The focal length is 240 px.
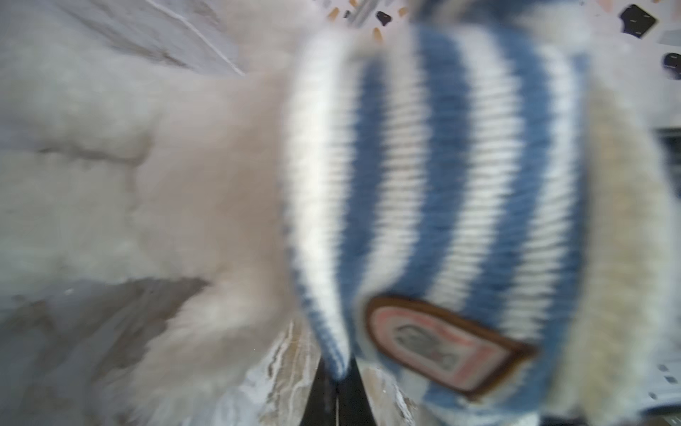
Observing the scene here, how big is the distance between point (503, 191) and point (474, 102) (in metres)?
0.02

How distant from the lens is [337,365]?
0.07 meters

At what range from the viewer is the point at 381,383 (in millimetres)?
266

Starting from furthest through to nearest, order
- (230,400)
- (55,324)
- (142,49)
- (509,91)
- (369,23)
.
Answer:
(369,23)
(142,49)
(230,400)
(55,324)
(509,91)

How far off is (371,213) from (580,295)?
4.8 centimetres

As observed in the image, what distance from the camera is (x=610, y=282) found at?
4.8 cm

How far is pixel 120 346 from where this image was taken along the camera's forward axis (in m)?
0.15

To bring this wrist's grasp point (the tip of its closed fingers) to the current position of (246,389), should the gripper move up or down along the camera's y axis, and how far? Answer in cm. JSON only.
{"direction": "down", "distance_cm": 6.4}

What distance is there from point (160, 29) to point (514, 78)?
1.322 feet

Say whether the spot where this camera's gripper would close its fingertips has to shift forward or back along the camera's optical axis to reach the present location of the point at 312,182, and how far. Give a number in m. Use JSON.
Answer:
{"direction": "back", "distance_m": 0.041}

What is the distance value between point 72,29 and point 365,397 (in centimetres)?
36.0

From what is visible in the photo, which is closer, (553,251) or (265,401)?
(553,251)

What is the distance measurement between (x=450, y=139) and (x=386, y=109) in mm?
15

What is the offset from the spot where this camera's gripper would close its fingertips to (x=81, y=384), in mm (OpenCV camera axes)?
(-137, 30, 35)

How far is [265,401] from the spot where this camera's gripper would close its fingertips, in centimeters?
12.9

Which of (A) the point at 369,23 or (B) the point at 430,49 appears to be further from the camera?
(A) the point at 369,23

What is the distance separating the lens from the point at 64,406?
122mm

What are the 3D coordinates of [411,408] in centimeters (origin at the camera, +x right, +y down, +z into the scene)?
(8.8, 20.0, 27.9)

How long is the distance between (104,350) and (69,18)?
283mm

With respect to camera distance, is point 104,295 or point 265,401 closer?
point 104,295

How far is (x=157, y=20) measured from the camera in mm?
300

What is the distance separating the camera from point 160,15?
1.008 ft

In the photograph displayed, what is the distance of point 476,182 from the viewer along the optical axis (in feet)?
0.16

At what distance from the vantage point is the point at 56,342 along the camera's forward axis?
5.14 inches

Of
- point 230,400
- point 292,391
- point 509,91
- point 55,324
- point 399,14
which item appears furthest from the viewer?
point 399,14

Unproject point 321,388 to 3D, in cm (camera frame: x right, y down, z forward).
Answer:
(-0.4, 4.6, 7.1)

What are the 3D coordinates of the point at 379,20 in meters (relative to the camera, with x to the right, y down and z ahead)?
(0.119, -0.516, 0.650)
